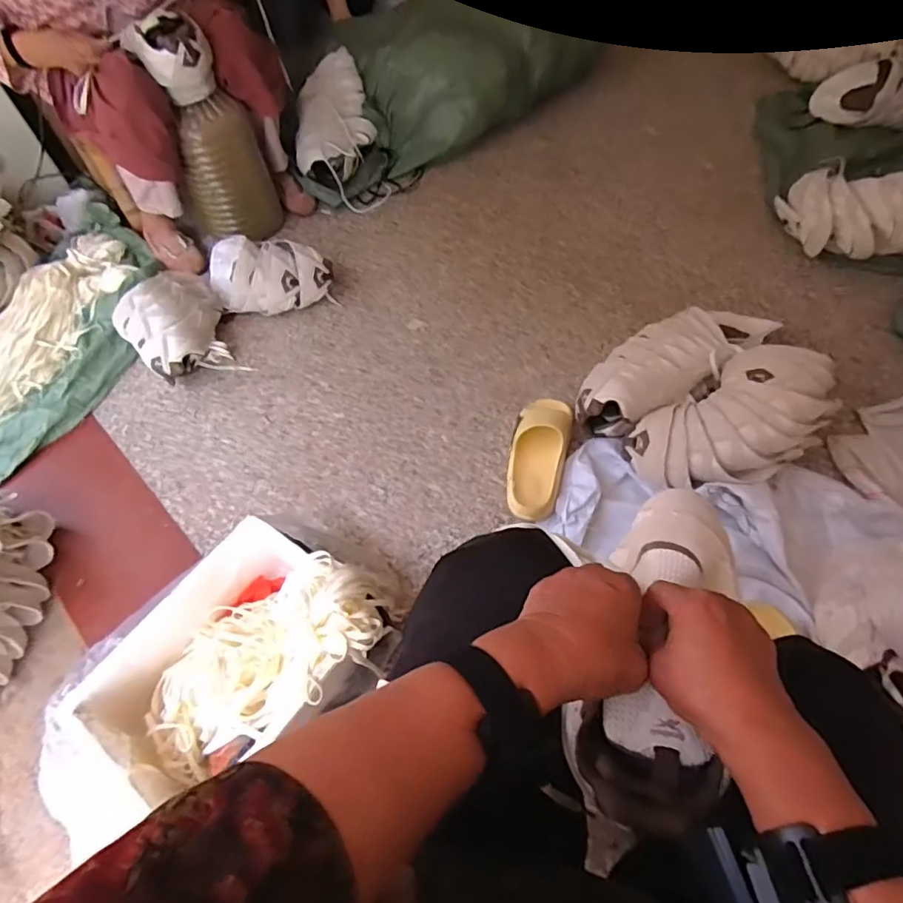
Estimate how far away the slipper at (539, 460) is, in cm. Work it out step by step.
Opposite edges: (552, 399), (521, 521)
Actual span across the view ≈ 22.5 cm
Span in the image = √((552 − 521)² + (521 − 399)²) = 126 px
Focal length ≈ 560 px
Distance = focal length × actual span / span in the image = 560 × 22.5 / 126 = 100.0 cm
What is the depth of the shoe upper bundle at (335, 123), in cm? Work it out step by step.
Opposite edges: (345, 47), (338, 181)
Actual span across the view ≈ 35.3 cm
Span in the image = √((345 − 338)² + (181 − 47)²) = 134 px
Distance = focal length × actual span / span in the image = 560 × 35.3 / 134 = 147.5 cm
